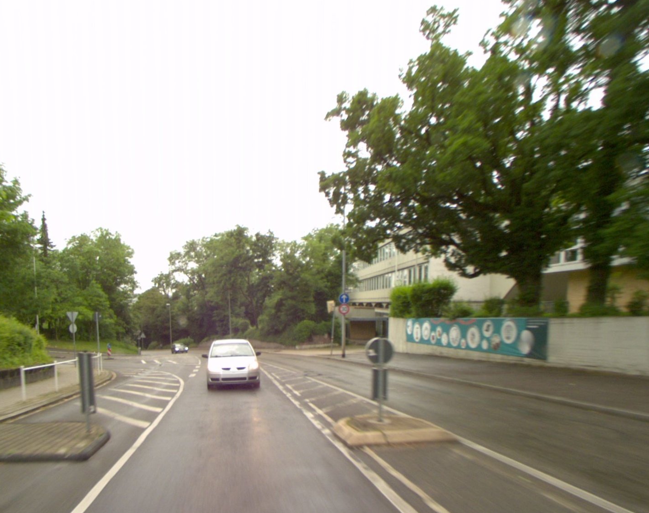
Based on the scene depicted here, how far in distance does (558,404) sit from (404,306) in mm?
19037

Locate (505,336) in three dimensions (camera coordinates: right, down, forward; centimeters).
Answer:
(673, 323, 1771)

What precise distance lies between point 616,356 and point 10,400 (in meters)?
16.6

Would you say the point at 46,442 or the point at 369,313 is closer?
the point at 46,442

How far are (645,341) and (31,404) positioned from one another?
15.8 metres

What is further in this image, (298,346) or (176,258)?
(176,258)

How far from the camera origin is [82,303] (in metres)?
46.3

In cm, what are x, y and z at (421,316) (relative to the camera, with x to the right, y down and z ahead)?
(524, 357, 2550)

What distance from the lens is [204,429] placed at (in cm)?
697

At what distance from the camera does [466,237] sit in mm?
18653

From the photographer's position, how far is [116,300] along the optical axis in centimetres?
5161

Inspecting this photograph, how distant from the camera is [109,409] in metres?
8.91

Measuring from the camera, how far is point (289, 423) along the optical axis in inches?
301

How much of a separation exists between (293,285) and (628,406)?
35822 millimetres

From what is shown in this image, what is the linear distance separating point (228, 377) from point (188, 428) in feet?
14.7

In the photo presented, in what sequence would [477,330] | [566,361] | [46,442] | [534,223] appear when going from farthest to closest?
[477,330], [534,223], [566,361], [46,442]

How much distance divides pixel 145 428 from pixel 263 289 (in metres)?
39.7

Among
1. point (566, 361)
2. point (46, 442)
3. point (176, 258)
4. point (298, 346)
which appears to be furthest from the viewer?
point (176, 258)

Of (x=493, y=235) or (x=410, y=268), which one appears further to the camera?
(x=410, y=268)

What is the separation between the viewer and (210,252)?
209 feet

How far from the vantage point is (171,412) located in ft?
27.8

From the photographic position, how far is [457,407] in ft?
30.8

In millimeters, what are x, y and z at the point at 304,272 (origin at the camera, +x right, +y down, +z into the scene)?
(-2476, 1592, 43609)
